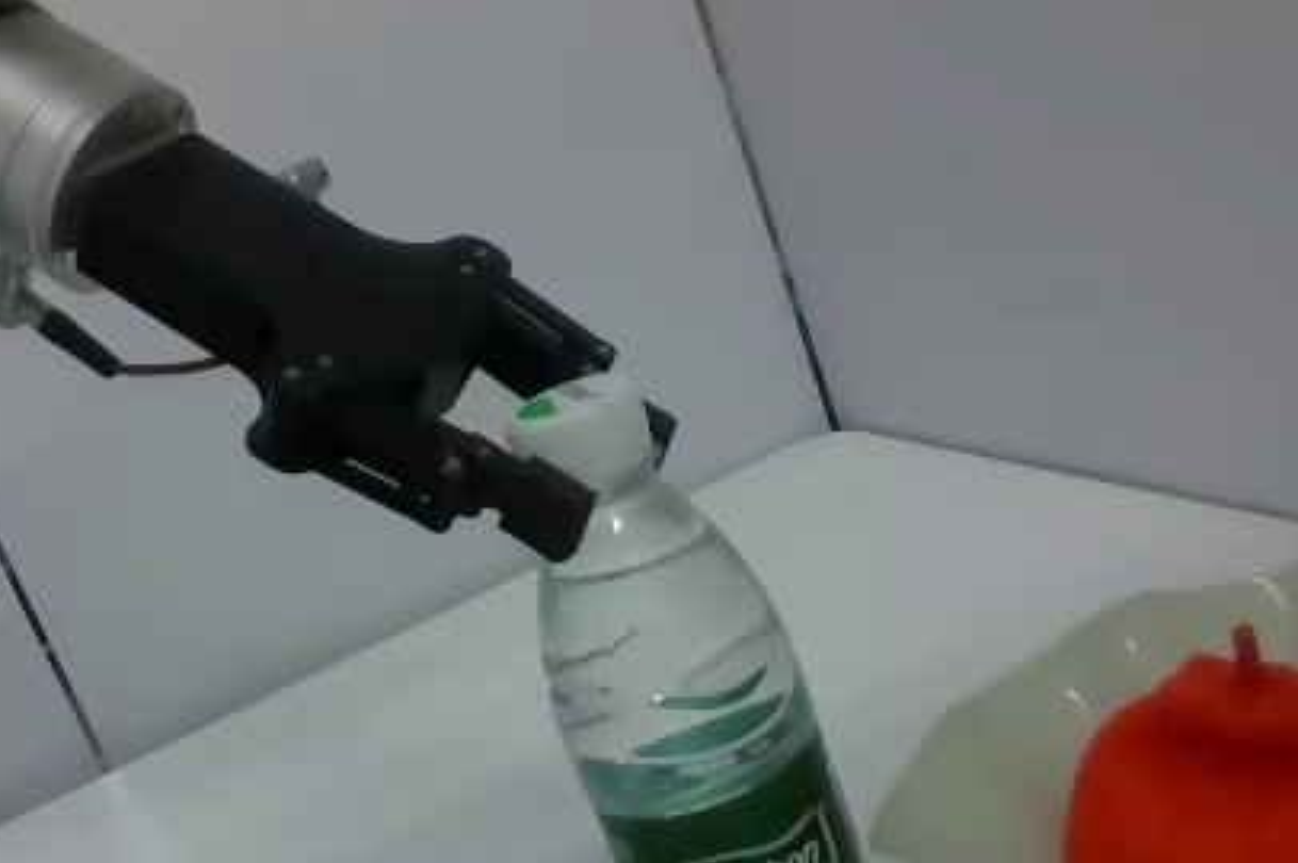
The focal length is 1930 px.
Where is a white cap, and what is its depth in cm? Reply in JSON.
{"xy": [589, 426], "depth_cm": 43.6}
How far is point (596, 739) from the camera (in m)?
0.461
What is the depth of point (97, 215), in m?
0.457
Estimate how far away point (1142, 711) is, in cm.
46.4
